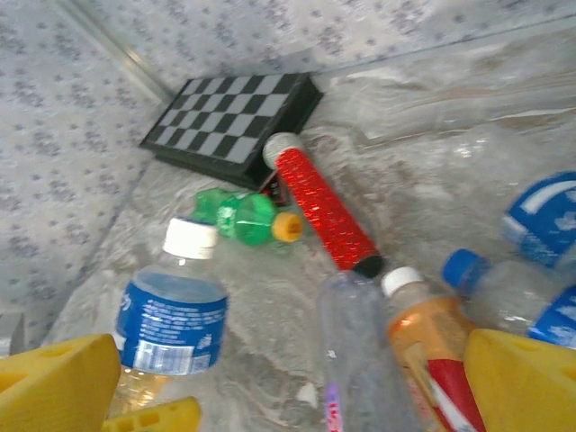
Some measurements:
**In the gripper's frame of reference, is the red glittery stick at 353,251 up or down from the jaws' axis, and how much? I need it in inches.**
down: 3.5 inches

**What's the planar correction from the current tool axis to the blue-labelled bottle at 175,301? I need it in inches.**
left: 2.6 inches and down: 2.2 inches

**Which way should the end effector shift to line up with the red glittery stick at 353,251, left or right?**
right

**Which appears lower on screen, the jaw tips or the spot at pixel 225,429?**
the spot at pixel 225,429

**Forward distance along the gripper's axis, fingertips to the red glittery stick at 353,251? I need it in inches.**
7.8 inches

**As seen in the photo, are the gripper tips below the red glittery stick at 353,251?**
yes

